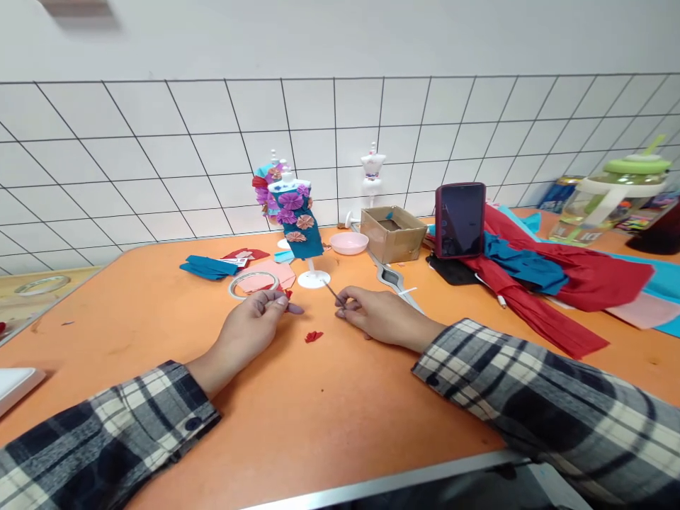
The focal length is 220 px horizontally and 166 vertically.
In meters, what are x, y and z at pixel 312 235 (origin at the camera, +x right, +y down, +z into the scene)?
(-0.042, -0.039, 0.331)

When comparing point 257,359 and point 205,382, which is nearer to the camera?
point 205,382

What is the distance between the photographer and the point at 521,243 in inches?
16.89

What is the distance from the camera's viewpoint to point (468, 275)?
0.41 metres

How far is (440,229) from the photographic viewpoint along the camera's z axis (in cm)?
39.7

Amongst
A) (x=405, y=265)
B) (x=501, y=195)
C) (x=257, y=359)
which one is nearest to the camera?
(x=257, y=359)

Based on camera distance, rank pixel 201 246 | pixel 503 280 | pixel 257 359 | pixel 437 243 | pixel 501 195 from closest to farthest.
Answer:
pixel 257 359 → pixel 503 280 → pixel 437 243 → pixel 201 246 → pixel 501 195

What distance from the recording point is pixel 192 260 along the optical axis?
423mm

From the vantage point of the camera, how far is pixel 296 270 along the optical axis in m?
0.45

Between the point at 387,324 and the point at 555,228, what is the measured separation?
1.799ft

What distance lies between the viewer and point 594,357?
273 mm

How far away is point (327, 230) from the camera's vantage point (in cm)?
62.4

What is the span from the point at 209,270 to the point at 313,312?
239 mm

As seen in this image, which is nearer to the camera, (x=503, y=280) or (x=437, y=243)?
(x=503, y=280)

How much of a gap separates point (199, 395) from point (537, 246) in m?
0.56

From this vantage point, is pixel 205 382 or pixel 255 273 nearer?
pixel 205 382

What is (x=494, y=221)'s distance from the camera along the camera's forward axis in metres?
0.48

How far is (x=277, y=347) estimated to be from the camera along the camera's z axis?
0.953ft

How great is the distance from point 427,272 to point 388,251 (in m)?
0.09

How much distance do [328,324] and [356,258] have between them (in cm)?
21.3

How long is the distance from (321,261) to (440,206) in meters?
0.26

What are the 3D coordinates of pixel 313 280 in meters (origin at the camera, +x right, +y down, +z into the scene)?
(-0.051, 0.064, 0.415)

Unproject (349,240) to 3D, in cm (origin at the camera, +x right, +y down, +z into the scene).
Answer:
(2.1, -4.3, 51.6)
